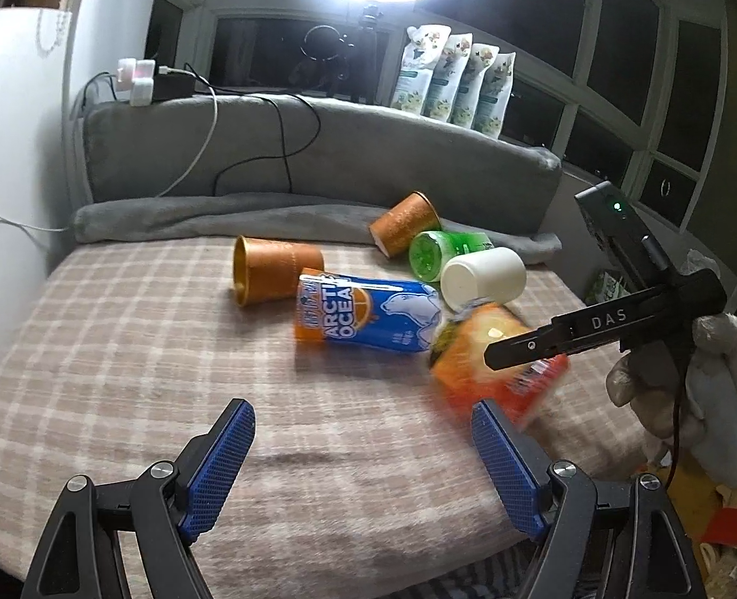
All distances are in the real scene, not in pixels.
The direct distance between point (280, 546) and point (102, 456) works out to fourteen centimetres.
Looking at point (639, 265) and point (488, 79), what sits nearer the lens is point (639, 265).
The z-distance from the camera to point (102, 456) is fifteen centimetres.
